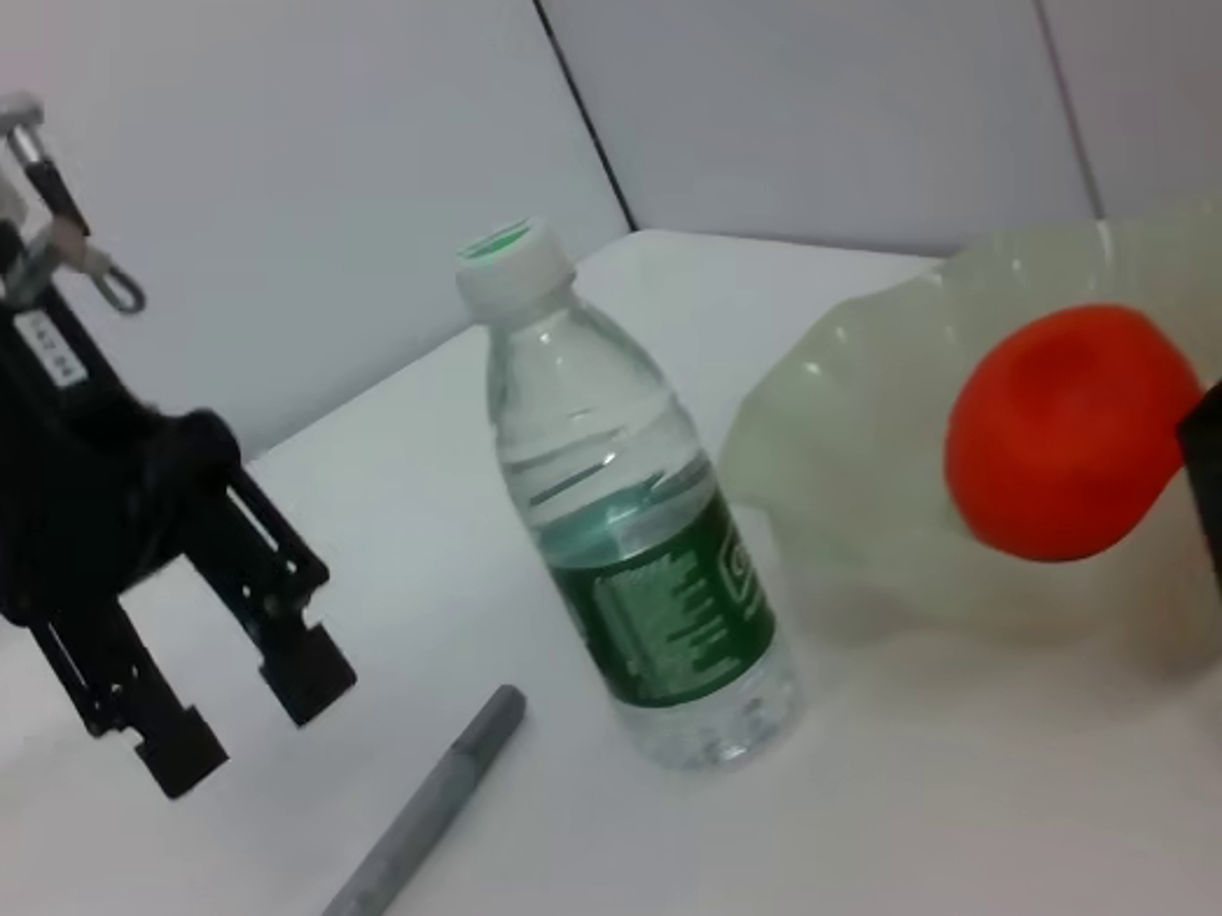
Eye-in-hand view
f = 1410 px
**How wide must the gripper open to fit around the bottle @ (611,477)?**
5.7 cm or so.

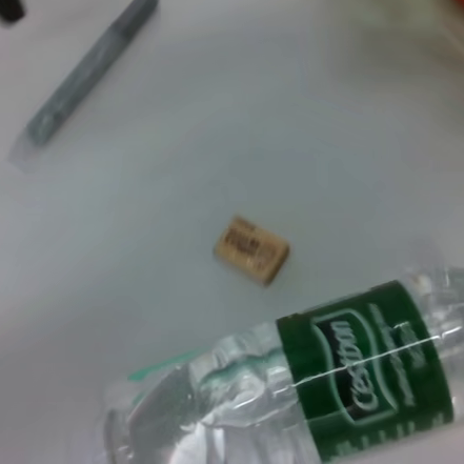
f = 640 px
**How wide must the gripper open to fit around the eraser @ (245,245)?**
2.3 cm or so.

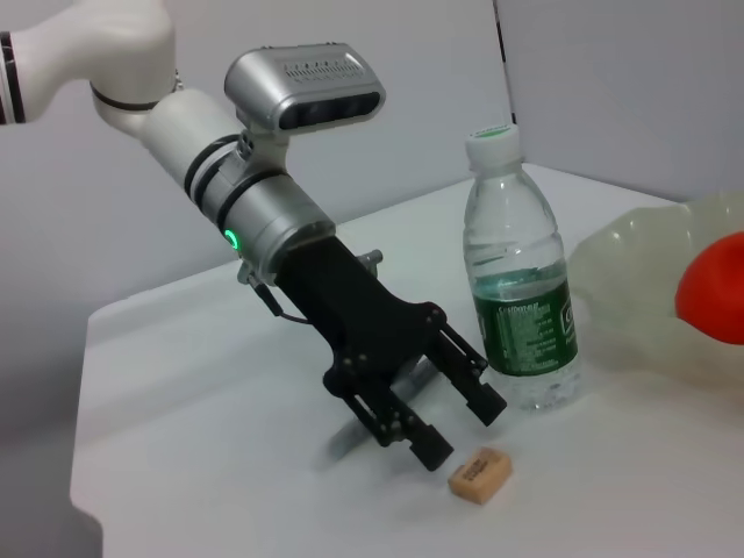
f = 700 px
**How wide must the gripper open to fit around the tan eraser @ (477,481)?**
2.2 cm or so.

